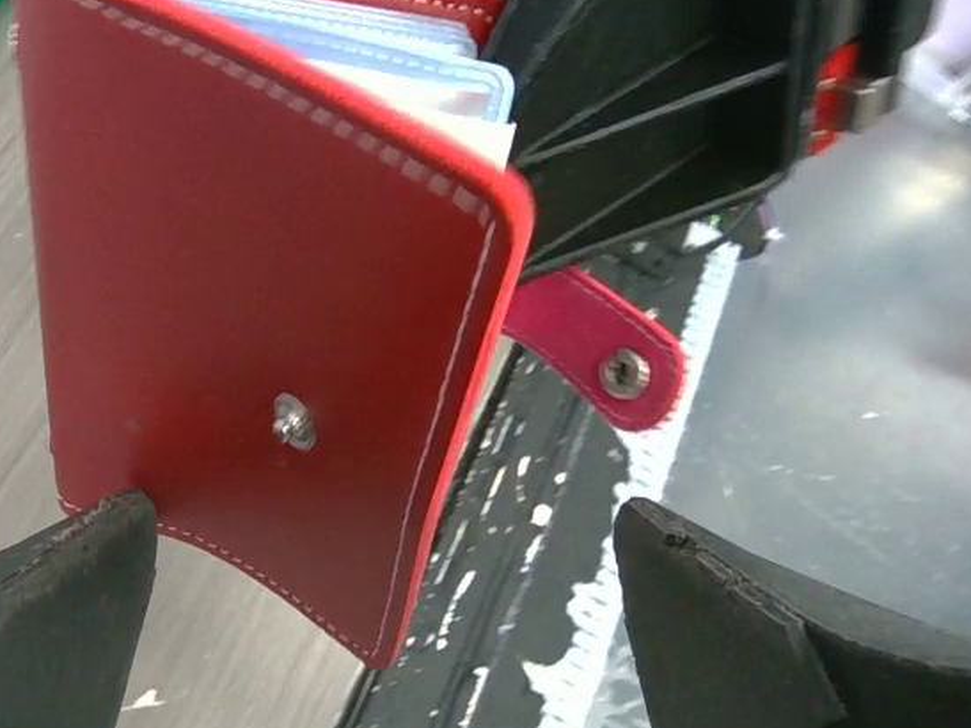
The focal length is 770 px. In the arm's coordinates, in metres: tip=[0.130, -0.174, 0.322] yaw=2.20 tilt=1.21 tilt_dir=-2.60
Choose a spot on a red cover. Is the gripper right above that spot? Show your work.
Red cover: at (283, 240)
Where the gripper would land: (259, 618)
Error right in the image ≈ -0.027 m (as if seen from straight overhead; perspective puts the point's pixel right of the landing spot)
Error up in the image ≈ 0.017 m
Image right, in the arm's axes = (cos(yaw), sin(yaw)) = (cos(2.20), sin(2.20)) = (-0.589, 0.808)
Image up, in the arm's axes = (-sin(yaw), cos(yaw)) = (-0.808, -0.589)
Move = error right × image right + error up × image up = -0.027 × (-0.589, 0.808) + 0.017 × (-0.808, -0.589) = (0.002, -0.032) m
Goal = tip + move = (0.130, -0.174) + (0.002, -0.032) = (0.132, -0.206) m
Distance to move = √(0.002² + (-0.032)²) = 0.032 m
Lined up (within 0.02 m)? 0.032 ≥ 0.02, so no
